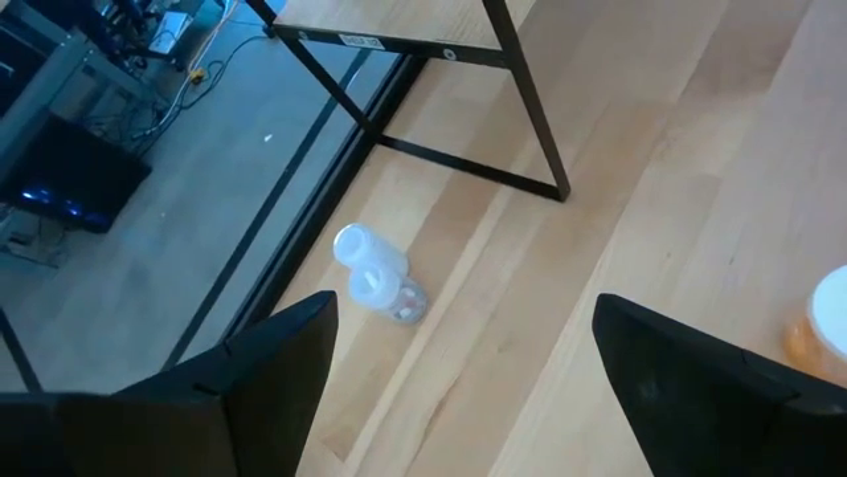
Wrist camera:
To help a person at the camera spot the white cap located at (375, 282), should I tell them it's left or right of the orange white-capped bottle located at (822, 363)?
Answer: left
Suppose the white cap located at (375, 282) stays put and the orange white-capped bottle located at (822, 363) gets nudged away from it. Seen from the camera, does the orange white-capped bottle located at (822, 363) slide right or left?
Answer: right
